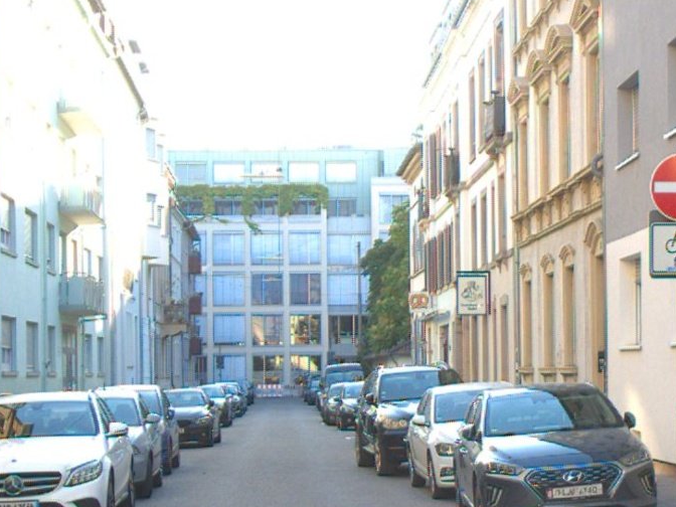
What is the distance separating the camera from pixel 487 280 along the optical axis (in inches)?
1684

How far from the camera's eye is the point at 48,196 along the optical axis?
4491 cm

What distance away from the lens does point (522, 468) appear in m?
15.6

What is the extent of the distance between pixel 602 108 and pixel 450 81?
79.7 feet

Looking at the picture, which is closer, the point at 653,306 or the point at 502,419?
the point at 502,419

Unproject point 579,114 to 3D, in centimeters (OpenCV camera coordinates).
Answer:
(440, -240, 2950)

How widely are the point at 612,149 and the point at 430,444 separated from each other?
6525 millimetres

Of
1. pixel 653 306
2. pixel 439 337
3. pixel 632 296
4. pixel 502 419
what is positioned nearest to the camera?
pixel 502 419

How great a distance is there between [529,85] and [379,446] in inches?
429

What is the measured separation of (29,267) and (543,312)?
14622mm

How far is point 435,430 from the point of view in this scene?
72.9ft

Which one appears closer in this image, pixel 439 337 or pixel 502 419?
pixel 502 419

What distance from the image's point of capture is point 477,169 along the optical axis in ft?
150

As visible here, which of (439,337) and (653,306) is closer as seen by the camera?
(653,306)

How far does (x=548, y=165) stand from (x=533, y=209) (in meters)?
1.03

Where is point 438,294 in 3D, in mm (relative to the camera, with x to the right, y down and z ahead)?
(3554, 1390, 57359)

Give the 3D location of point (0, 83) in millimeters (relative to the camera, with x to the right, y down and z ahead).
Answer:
(-7777, -3709, 38185)

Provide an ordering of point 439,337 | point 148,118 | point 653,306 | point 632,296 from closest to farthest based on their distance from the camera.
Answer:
1. point 653,306
2. point 632,296
3. point 439,337
4. point 148,118

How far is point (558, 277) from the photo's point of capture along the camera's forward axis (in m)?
32.2

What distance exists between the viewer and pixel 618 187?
84.9 feet

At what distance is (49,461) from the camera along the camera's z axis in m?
16.3

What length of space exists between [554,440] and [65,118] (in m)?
35.2

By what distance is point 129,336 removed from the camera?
64.9 meters
